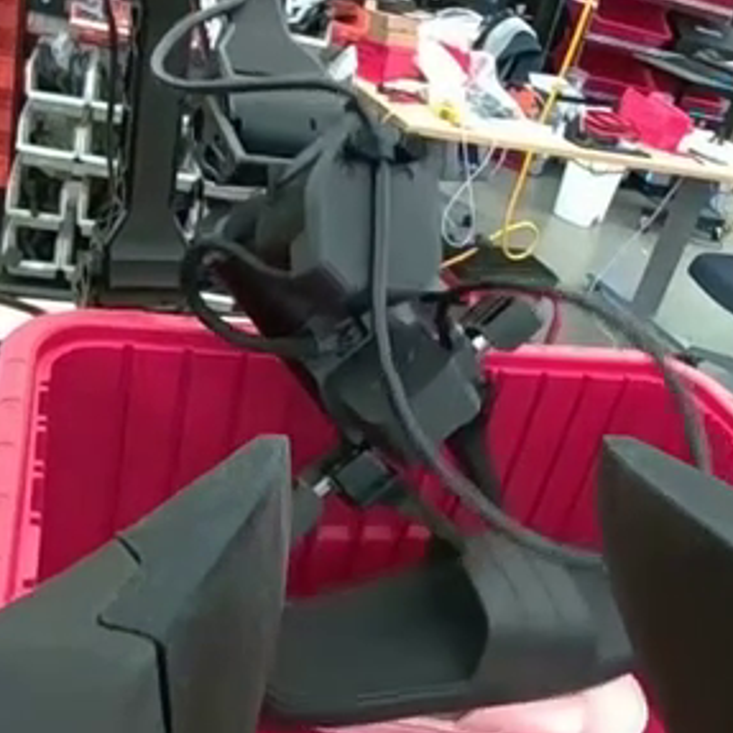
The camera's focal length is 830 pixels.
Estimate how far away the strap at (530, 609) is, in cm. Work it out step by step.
True size ≈ 7.1 cm
Edge pixels: (526, 549), (537, 684)
Size in pixels = sqrt((537 - 526)^2 + (684 - 549)^2) = 135 px
Distance = focal length * true size / size in pixels = 830 * 7.1 / 135 = 43.7 cm
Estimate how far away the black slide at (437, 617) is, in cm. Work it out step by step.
True size ≈ 8.6 cm
Edge pixels: (427, 560), (455, 711)
Size in pixels = sqrt((455 - 427)^2 + (711 - 560)^2) = 154 px
Distance = focal length * true size / size in pixels = 830 * 8.6 / 154 = 46.4 cm
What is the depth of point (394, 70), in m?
2.426
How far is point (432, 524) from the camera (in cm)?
45.1
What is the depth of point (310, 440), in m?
0.483
